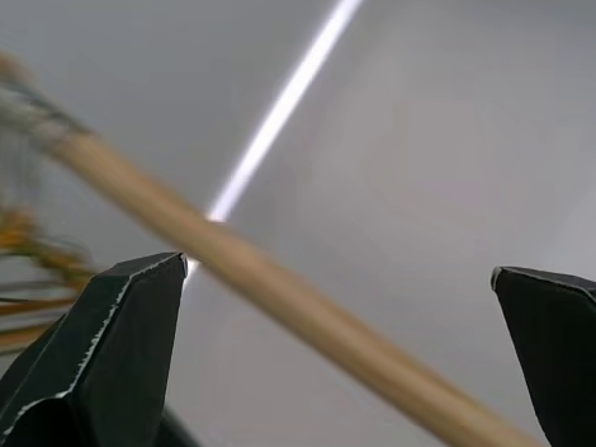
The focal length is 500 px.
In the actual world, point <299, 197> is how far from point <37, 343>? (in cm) 76.6 cm.
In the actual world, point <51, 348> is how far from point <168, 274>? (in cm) 3.1 cm.
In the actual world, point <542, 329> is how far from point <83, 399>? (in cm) 7.2 cm.
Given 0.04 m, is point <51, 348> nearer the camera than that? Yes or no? No.
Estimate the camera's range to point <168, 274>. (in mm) 94 mm.
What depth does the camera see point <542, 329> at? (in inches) 3.3 in.
